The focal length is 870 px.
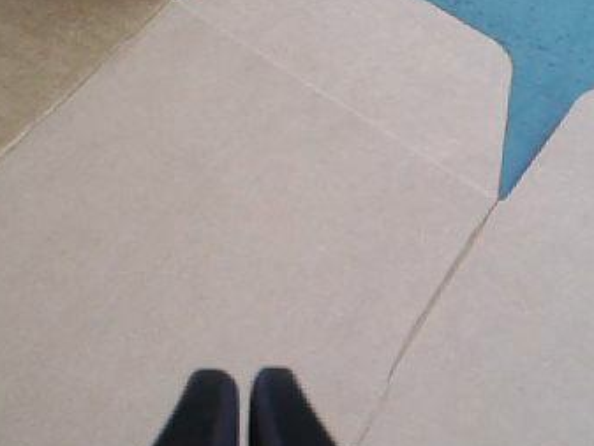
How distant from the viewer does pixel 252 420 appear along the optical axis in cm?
10.3

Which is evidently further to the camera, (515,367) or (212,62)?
(212,62)

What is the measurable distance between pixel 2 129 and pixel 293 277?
0.466ft

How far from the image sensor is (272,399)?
0.108m

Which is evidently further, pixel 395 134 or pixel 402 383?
pixel 395 134

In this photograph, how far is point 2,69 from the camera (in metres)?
0.389

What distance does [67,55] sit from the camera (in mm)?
401

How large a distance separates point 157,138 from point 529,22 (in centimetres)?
21.6

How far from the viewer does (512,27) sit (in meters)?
0.469

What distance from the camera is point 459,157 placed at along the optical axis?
414 mm

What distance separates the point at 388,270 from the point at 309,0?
0.161 m

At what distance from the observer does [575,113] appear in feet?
1.453

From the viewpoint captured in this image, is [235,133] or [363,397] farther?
[235,133]

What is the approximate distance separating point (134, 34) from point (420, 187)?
0.508 ft

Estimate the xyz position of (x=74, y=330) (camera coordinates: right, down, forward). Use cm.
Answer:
(-8.5, 4.1, 32.8)

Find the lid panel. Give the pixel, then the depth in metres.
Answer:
(198, 226), 0.364 metres

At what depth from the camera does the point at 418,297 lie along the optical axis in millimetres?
368

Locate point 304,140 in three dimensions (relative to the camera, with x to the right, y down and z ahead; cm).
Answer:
(0.3, -3.8, 40.2)
